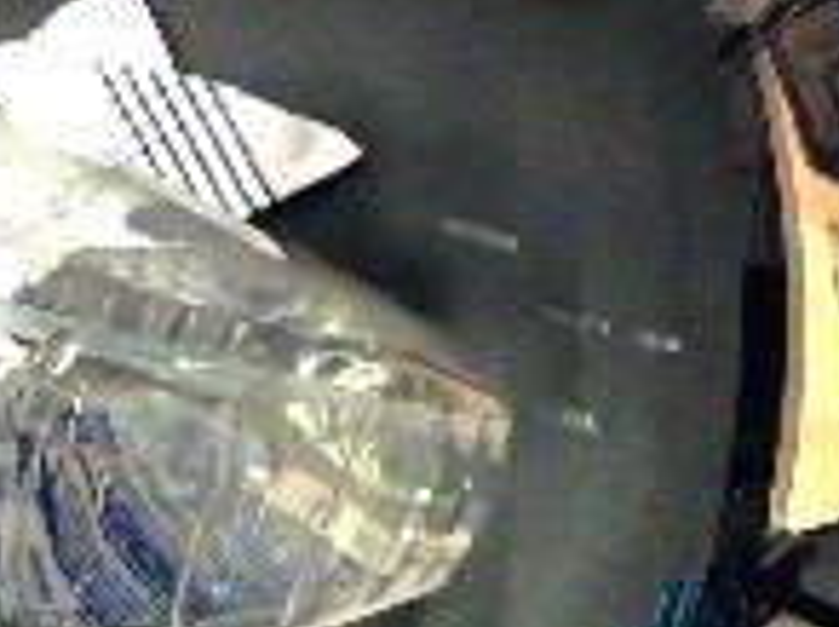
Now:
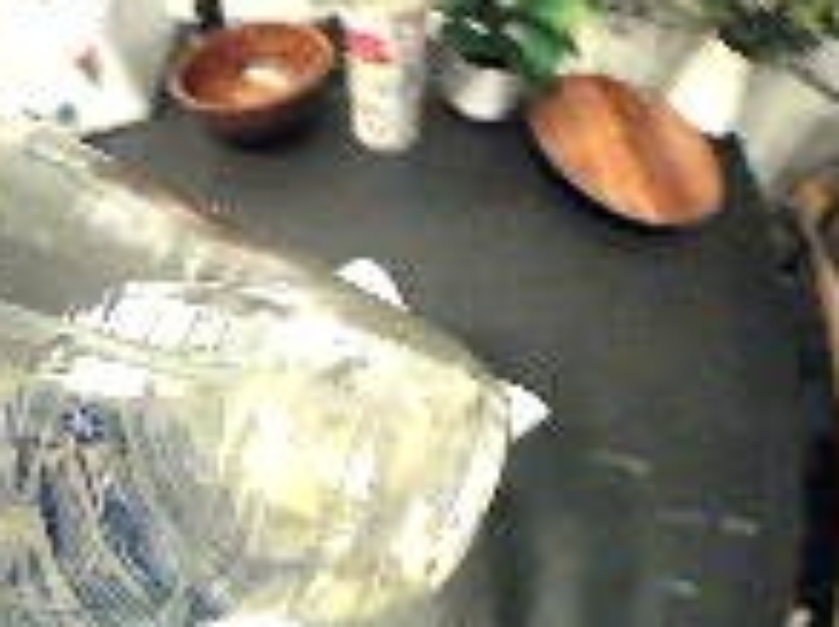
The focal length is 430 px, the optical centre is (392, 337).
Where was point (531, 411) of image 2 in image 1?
[341, 150]
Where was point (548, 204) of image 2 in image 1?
out of view
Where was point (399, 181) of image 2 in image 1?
out of view
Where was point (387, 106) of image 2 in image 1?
out of view
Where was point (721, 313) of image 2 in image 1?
[634, 69]
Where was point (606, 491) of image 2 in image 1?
[461, 272]
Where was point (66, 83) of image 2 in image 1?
out of view
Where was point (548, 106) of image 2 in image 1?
out of view
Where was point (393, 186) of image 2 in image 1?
out of view
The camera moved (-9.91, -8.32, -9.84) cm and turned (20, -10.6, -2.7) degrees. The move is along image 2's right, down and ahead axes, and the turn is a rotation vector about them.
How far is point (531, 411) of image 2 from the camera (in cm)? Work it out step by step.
Match in image 1: (341, 150)
Lens distortion: too large to triangulate
Depth ≈ 35.6 cm
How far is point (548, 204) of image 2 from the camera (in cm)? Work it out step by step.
Match in image 1: out of view, so can't triangulate
Depth ≈ 46.5 cm
